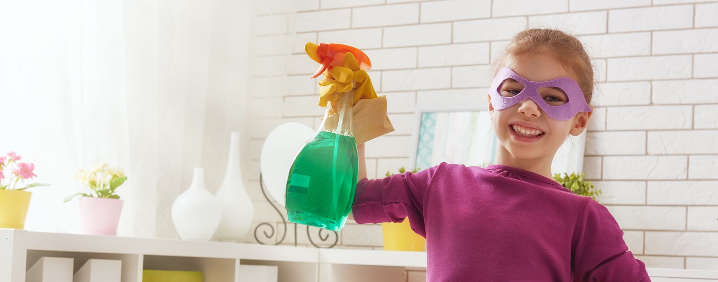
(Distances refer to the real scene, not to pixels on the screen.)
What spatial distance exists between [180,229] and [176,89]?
0.53 metres

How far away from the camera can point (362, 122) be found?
43.1 inches

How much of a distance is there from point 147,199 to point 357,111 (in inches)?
49.8

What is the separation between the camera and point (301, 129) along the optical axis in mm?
2561

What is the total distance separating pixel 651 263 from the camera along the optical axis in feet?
7.75

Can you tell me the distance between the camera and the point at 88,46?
192 centimetres

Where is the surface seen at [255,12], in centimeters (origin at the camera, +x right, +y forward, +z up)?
(-45, 293, 57)

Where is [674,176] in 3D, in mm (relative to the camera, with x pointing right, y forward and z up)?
(1126, 2381, -129)

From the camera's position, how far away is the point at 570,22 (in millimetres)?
2566

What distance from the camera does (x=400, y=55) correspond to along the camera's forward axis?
279cm

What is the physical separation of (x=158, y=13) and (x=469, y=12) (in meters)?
1.22

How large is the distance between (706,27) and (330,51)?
188 cm

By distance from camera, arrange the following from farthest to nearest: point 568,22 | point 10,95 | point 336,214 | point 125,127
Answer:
point 568,22
point 125,127
point 10,95
point 336,214

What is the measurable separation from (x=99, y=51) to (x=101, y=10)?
0.12m

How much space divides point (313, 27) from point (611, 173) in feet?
4.56

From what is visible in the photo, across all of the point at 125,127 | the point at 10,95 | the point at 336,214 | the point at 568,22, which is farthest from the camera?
the point at 568,22

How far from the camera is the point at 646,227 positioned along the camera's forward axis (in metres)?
2.38

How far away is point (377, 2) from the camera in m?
2.86

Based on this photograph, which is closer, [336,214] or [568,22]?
[336,214]

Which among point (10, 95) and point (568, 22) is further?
point (568, 22)

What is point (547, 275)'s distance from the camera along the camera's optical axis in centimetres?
102

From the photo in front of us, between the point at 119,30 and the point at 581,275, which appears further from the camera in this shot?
the point at 119,30

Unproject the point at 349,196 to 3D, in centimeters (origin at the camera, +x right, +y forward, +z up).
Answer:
(-1, 104, -9)
